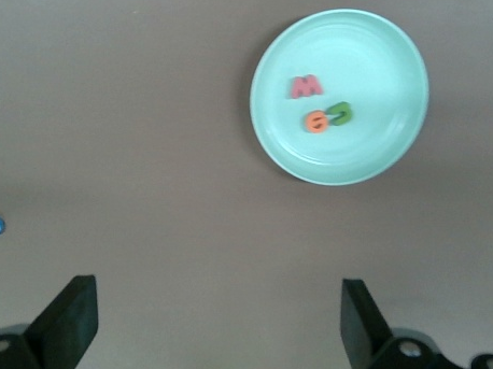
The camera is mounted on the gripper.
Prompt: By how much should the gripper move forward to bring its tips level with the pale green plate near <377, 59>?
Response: 12.5 inches

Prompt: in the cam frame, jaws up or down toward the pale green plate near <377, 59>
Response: up

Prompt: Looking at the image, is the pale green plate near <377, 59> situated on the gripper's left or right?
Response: right

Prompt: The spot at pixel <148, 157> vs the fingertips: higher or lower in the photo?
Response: higher

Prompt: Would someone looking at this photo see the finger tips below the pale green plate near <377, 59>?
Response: yes

